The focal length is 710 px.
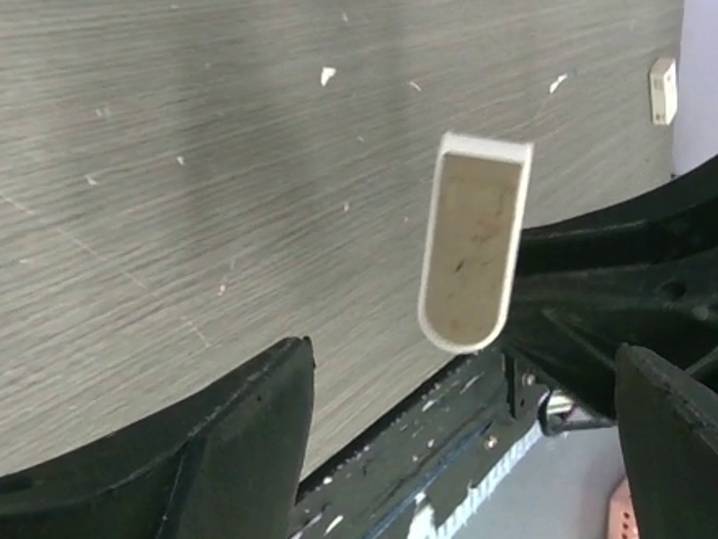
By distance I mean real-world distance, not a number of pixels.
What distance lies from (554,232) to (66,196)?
165 millimetres

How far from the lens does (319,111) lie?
320 millimetres

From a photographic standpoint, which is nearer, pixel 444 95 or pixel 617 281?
pixel 617 281

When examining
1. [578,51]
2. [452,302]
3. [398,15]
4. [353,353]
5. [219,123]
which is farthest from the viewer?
[578,51]

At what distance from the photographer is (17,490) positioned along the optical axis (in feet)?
0.24

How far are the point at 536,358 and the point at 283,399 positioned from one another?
149mm

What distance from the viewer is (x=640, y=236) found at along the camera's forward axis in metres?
0.24

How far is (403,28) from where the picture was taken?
0.35 meters

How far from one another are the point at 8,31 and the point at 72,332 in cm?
9.7

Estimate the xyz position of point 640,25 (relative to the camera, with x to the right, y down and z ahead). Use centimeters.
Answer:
(24.7, -21.5, 58.6)

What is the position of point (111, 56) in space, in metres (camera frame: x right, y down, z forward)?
(-0.079, -0.070, 0.246)

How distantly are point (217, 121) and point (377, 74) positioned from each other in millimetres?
96

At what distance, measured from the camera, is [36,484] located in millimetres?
77

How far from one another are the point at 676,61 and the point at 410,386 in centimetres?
48.1

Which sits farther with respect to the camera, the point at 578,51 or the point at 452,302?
the point at 578,51

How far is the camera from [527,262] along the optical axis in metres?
0.26

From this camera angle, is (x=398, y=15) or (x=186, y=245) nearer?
(x=186, y=245)

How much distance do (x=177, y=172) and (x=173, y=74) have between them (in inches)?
1.38

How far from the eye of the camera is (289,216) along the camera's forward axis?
32.0cm

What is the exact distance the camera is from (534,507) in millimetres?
604

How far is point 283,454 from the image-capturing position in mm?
126

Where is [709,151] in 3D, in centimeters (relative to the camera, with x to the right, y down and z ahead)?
(38.2, -13.0, 72.0)

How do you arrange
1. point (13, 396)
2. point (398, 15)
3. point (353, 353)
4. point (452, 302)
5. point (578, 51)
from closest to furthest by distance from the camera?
point (452, 302)
point (13, 396)
point (398, 15)
point (353, 353)
point (578, 51)
